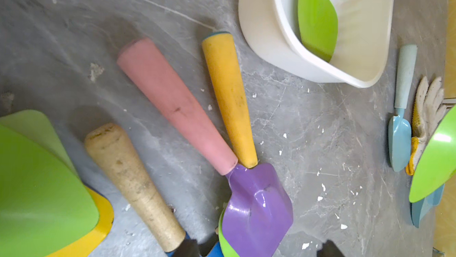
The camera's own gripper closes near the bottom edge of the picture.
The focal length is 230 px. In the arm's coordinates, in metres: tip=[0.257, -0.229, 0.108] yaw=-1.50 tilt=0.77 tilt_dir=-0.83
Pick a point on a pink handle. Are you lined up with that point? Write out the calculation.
Pink handle: pixel (143, 63)
Going straight down, the gripper lands at: (172, 190)
Error right in the picture ≈ -0.024 m
Error up in the picture ≈ 0.083 m
Picture right, in the arm's axes = (cos(yaw), sin(yaw)) = (cos(-1.50), sin(-1.50)) = (0.071, -0.997)
Picture up, in the arm's axes = (-sin(yaw), cos(yaw)) = (0.997, 0.071)
Move = error right · picture right + error up · picture up = -0.024 · (0.071, -0.997) + 0.083 · (0.997, 0.071) = (0.081, 0.030) m
New position = tip + move = (0.257, -0.229) + (0.081, 0.030) = (0.338, -0.199) m
Distance to move = √(0.081² + 0.030²) = 0.086 m
Lined up (within 0.02 m)? 0.086 ≥ 0.02, so no
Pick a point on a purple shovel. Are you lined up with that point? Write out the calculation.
Purple shovel: pixel (260, 208)
Going straight down, the gripper lands at: (172, 190)
Error right in the picture ≈ 0.061 m
Error up in the picture ≈ -0.017 m
Picture right, in the arm's axes = (cos(yaw), sin(yaw)) = (cos(-1.50), sin(-1.50)) = (0.071, -0.997)
Picture up, in the arm's axes = (-sin(yaw), cos(yaw)) = (0.997, 0.071)
Move = error right · picture right + error up · picture up = 0.061 · (0.071, -0.997) + (-0.017) · (0.997, 0.071) = (-0.013, -0.062) m
New position = tip + move = (0.257, -0.229) + (-0.013, -0.062) = (0.244, -0.291) m
Distance to move = √((-0.013)² + (-0.062)²) = 0.063 m
Lined up (within 0.02 m)? 0.063 ≥ 0.02, so no
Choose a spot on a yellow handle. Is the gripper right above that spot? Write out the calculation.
Yellow handle: pixel (218, 46)
Going straight down, the gripper lands at: (172, 190)
Error right in the picture ≈ 0.027 m
Error up in the picture ≈ 0.101 m
Picture right, in the arm's axes = (cos(yaw), sin(yaw)) = (cos(-1.50), sin(-1.50)) = (0.071, -0.997)
Picture up, in the arm's axes = (-sin(yaw), cos(yaw)) = (0.997, 0.071)
Move = error right · picture right + error up · picture up = 0.027 · (0.071, -0.997) + 0.101 · (0.997, 0.071) = (0.103, -0.020) m
New position = tip + move = (0.257, -0.229) + (0.103, -0.020) = (0.360, -0.249) m
Distance to move = √(0.103² + (-0.020)²) = 0.105 m
Lined up (within 0.02 m)? 0.105 ≥ 0.02, so no
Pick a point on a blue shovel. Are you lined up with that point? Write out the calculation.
Blue shovel: pixel (399, 125)
Going straight down, the gripper lands at: (172, 190)
Error right in the picture ≈ 0.381 m
Error up in the picture ≈ 0.039 m
Picture right, in the arm's axes = (cos(yaw), sin(yaw)) = (cos(-1.50), sin(-1.50)) = (0.071, -0.997)
Picture up, in the arm's axes = (-sin(yaw), cos(yaw)) = (0.997, 0.071)
Move = error right · picture right + error up · picture up = 0.381 · (0.071, -0.997) + 0.039 · (0.997, 0.071) = (0.066, -0.377) m
New position = tip + move = (0.257, -0.229) + (0.066, -0.377) = (0.323, -0.606) m
Distance to move = √(0.066² + (-0.377)²) = 0.383 m
Lined up (within 0.02 m)? 0.383 ≥ 0.02, so no
